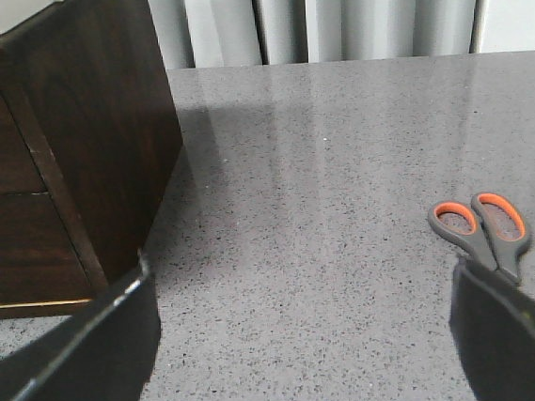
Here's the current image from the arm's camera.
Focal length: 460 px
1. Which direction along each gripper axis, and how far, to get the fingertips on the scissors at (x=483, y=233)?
0.150 m right, 0.111 m down, 0.237 m forward
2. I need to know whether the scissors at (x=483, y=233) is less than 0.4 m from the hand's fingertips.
Yes
